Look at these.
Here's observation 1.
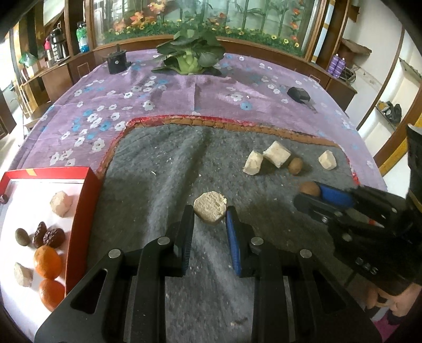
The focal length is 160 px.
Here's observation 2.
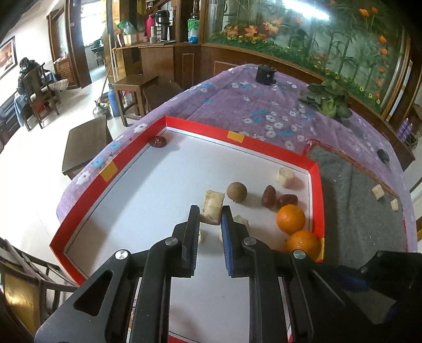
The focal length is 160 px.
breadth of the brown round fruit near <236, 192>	0.023 metres
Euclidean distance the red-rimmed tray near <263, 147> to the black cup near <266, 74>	0.361 metres
